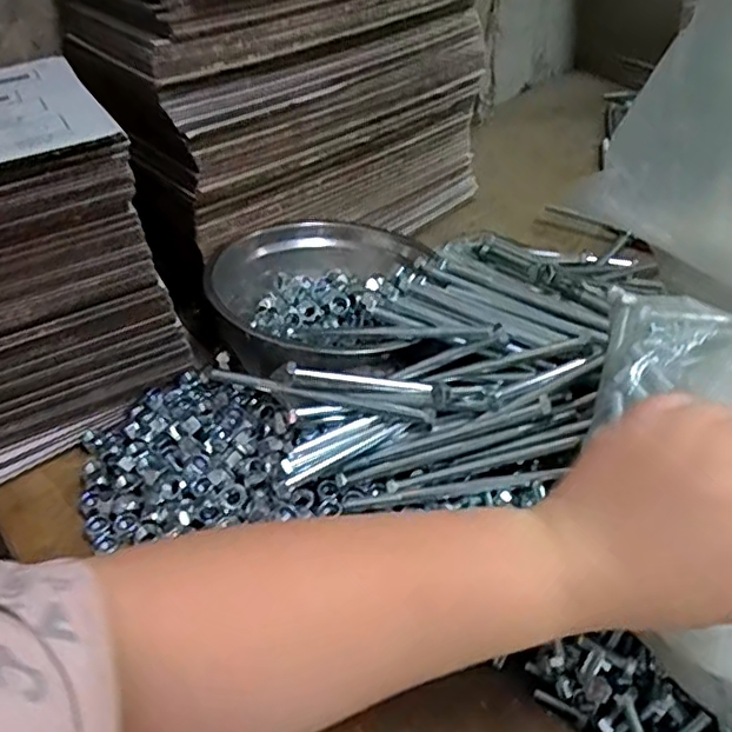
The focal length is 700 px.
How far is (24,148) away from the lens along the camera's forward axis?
0.448 m

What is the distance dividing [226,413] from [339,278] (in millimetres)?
187

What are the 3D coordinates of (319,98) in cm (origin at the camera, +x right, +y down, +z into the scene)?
(-4.1, -23.8, 62.6)

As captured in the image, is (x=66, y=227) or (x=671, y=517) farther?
(x=66, y=227)

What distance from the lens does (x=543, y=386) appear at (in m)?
0.479

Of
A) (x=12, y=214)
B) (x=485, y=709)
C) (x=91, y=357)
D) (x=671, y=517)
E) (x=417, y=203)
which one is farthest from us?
(x=417, y=203)

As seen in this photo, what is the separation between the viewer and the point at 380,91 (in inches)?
26.25

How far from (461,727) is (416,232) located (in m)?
0.543

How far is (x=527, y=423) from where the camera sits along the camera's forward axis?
18.90 inches

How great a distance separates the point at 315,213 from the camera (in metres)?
0.696

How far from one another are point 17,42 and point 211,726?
642 millimetres

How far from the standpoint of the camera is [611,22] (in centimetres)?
114.8

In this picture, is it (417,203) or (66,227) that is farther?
(417,203)

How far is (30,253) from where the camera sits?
46.9 cm

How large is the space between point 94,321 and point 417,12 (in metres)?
0.409

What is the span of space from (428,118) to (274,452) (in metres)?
0.406

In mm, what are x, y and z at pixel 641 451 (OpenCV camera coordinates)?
(104, 32, 264)

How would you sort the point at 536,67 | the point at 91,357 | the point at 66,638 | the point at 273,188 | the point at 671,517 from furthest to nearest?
the point at 536,67 → the point at 273,188 → the point at 91,357 → the point at 671,517 → the point at 66,638

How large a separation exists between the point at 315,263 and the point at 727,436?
47.5 cm

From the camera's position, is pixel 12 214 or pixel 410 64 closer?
pixel 12 214

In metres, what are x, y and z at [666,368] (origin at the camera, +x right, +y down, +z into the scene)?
(0.171, 0.002, 0.401)

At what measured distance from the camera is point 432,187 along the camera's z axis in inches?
30.96

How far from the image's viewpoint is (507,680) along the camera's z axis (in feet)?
1.316
